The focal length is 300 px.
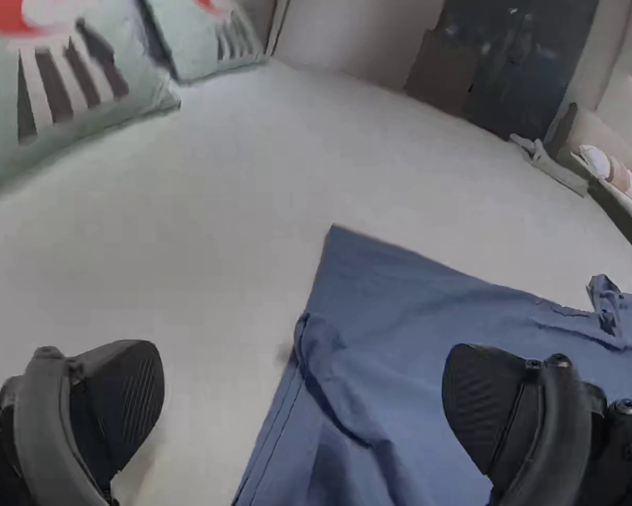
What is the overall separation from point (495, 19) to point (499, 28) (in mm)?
83

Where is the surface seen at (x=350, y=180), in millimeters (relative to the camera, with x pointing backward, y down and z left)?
(-423, -105, -50)

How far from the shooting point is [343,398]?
20.5 cm

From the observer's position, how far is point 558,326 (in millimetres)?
302

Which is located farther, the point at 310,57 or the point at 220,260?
the point at 310,57

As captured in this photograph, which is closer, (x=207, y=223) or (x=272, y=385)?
(x=272, y=385)

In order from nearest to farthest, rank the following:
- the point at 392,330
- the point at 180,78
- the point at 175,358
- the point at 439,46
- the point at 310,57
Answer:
the point at 175,358
the point at 392,330
the point at 180,78
the point at 439,46
the point at 310,57

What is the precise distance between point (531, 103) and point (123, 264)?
10.482 ft

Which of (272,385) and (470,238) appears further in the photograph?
(470,238)

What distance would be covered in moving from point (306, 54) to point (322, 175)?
95.74 inches

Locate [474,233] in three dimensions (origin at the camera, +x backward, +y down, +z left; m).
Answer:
(-0.410, -0.024, -0.237)

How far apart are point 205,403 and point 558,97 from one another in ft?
10.97

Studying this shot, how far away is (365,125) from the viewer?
61.9 centimetres

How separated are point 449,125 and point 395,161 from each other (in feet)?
1.76

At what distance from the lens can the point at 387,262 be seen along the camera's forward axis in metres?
0.32

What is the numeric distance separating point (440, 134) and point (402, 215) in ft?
1.66

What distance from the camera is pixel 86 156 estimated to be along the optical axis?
0.30m

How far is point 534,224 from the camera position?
502 millimetres

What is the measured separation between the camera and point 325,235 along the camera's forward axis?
1.062ft

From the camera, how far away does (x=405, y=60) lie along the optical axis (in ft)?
6.96

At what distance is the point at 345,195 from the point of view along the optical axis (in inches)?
15.30

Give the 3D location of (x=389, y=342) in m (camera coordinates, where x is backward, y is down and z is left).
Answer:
(-0.247, 0.078, -0.063)

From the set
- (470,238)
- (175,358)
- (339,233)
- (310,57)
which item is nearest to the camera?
(175,358)
